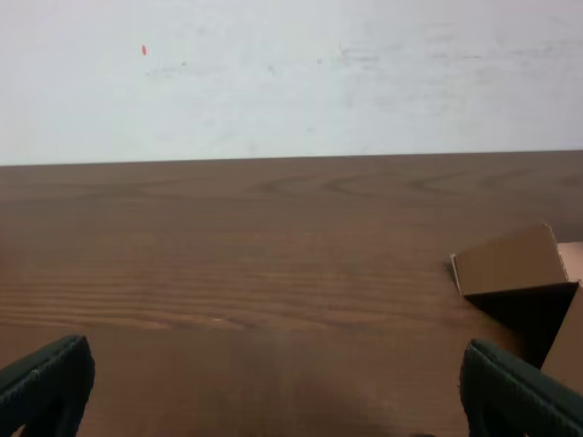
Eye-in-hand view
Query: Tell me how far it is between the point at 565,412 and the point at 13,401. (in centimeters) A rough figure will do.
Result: Best guess: 9 cm.
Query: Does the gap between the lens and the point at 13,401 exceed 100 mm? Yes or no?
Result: No.
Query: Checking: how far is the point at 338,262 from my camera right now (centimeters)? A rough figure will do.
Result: 39 cm from the camera.
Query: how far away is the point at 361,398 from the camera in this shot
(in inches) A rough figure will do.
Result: I'd say 11 in.
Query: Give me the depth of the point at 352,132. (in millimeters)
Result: Its depth is about 582 mm.
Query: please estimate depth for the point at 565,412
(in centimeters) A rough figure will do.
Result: I'd estimate 6 cm.
